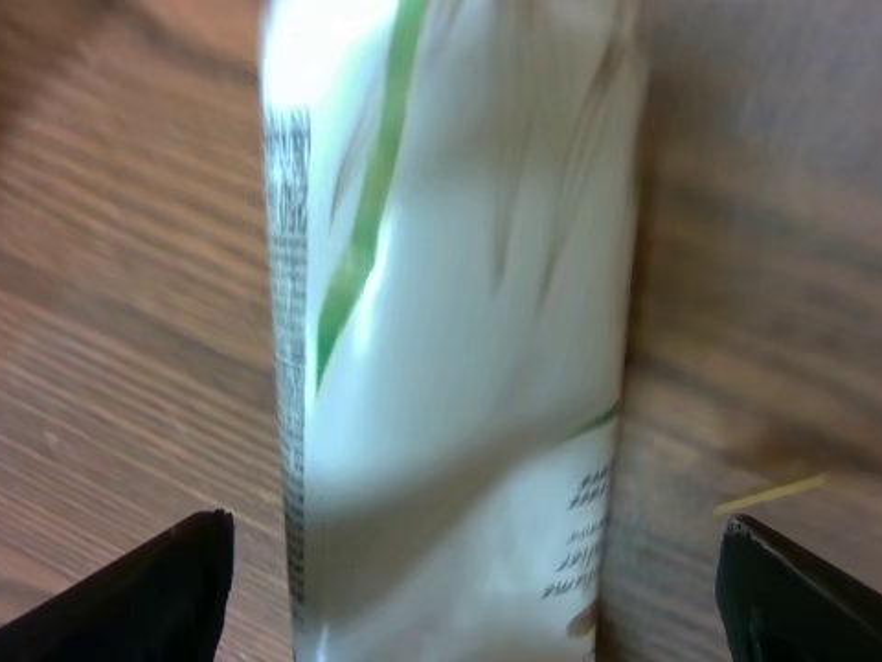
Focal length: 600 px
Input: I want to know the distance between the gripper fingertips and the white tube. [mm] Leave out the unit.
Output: 66
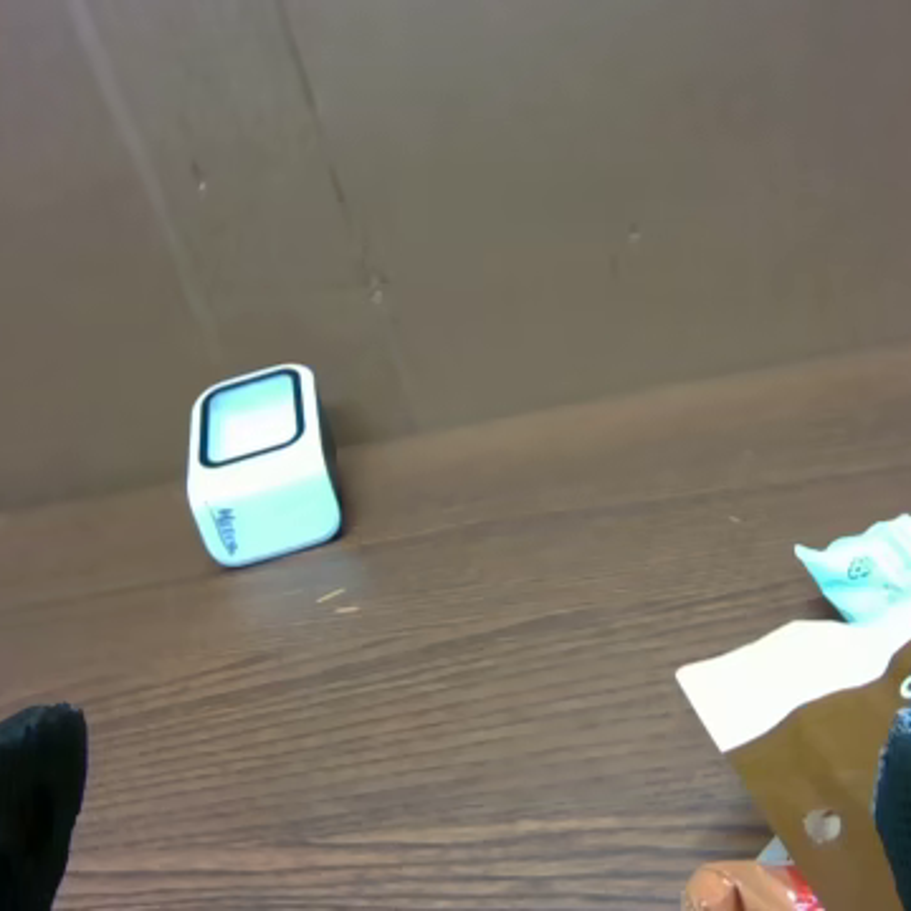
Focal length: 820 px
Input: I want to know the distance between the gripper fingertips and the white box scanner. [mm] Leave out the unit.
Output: 449
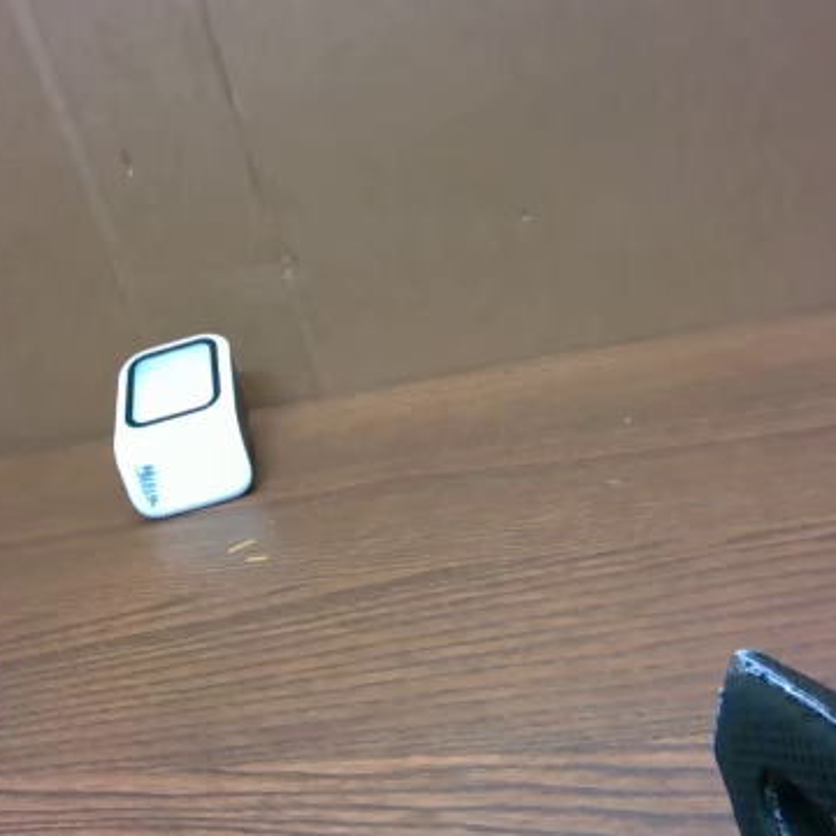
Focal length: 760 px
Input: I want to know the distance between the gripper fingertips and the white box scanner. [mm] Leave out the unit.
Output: 447
